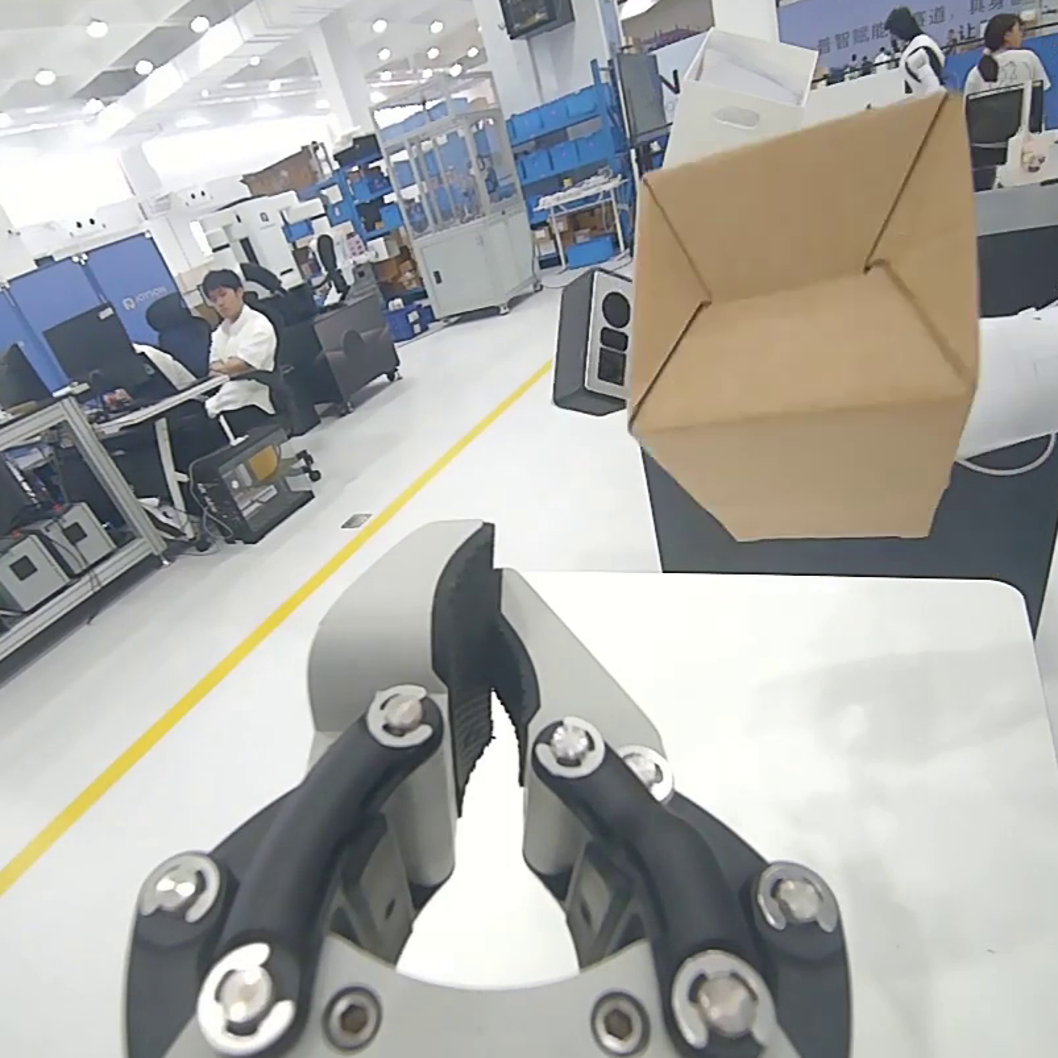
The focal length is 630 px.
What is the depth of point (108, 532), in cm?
313.5
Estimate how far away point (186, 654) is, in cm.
239.5
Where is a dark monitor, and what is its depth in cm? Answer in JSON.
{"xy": [11, 382], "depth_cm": 295.1}
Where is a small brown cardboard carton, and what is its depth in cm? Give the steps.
Position in the image: (807, 290)
Edge pixels: (636, 322), (978, 314)
Span in pixels = sqrt((978 - 636)^2 + (322 - 314)^2) = 342 px
Physical span ≈ 8.2 cm
Depth = focal length * physical span / span in pixels = 630 * 8.2 / 342 = 15.1 cm
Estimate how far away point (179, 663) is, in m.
2.363
